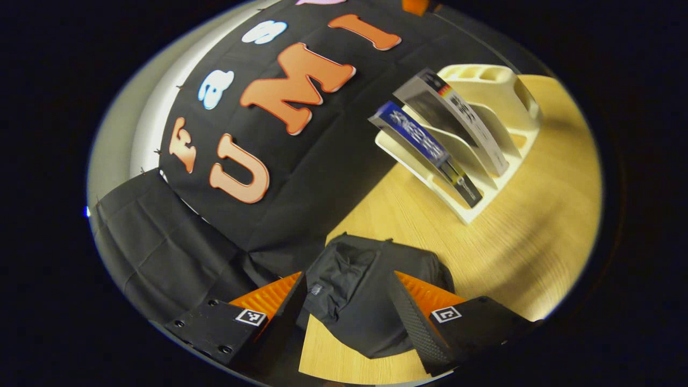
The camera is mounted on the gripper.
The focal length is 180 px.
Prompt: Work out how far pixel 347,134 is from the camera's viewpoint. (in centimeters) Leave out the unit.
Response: 58.7

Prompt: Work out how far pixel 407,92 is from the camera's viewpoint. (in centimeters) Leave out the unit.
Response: 25.3

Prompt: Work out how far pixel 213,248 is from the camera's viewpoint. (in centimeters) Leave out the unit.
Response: 76.4

